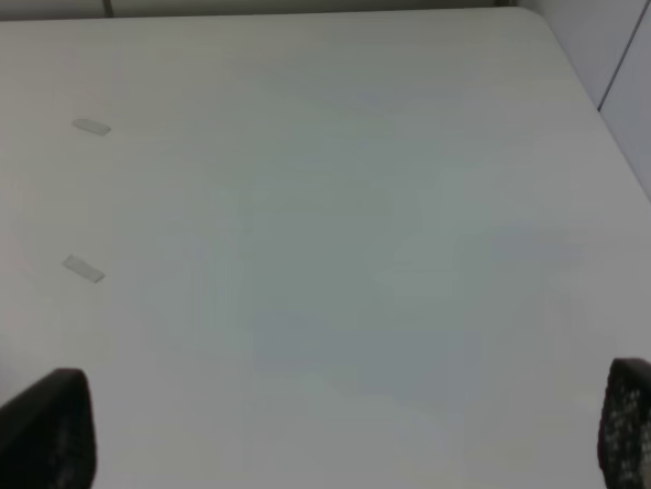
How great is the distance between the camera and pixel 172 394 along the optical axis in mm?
400

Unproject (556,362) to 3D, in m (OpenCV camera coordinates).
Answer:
(0.145, 0.074, 0.420)

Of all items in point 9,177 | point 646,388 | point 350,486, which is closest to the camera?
point 646,388

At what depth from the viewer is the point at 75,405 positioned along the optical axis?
11.1cm

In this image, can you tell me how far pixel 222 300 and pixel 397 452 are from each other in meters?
0.152

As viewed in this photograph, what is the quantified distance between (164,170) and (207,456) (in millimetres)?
247

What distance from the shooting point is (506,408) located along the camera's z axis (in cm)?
39.9

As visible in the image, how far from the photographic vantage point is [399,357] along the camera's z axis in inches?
16.55

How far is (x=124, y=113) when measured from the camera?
581mm

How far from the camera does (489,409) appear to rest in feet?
1.305

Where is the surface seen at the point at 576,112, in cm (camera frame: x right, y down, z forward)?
(22.2, -11.6, 59.3)

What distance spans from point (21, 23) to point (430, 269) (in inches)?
19.46

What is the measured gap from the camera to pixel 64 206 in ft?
1.652

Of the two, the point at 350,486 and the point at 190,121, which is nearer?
the point at 350,486

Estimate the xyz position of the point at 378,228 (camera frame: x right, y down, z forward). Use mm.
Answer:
(40, -12, 495)

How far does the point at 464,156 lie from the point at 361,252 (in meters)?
0.140

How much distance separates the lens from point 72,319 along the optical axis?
43.4cm

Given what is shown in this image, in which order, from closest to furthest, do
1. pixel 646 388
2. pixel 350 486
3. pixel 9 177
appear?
1. pixel 646 388
2. pixel 350 486
3. pixel 9 177

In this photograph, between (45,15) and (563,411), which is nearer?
(563,411)

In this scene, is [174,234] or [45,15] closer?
[174,234]

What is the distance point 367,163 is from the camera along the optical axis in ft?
1.784

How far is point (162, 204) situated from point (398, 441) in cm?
25.3

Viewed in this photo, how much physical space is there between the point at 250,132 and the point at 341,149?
3.16 inches
